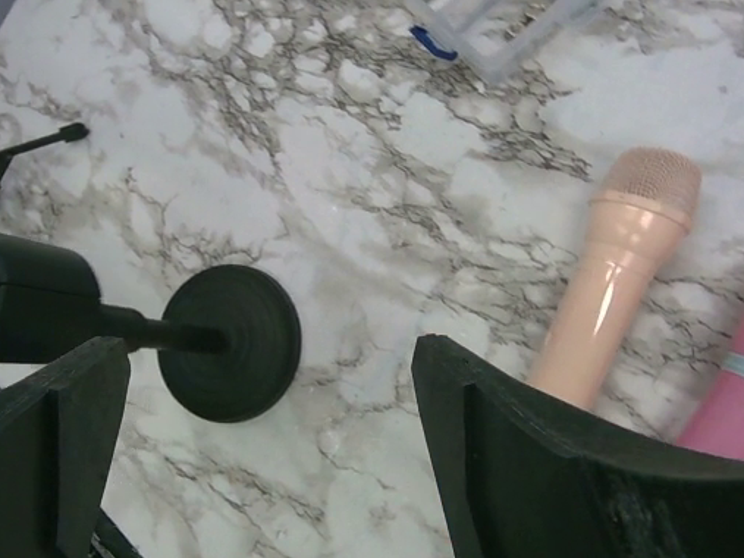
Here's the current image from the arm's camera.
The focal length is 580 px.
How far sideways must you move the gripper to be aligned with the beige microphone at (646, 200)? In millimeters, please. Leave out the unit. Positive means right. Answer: 179
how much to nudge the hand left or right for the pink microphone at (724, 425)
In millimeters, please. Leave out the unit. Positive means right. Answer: 204
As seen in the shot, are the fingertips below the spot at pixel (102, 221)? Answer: yes
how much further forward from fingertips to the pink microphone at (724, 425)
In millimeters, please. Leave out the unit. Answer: 33
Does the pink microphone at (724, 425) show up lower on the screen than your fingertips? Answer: yes
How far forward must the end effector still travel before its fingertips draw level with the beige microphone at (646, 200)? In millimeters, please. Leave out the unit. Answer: 124
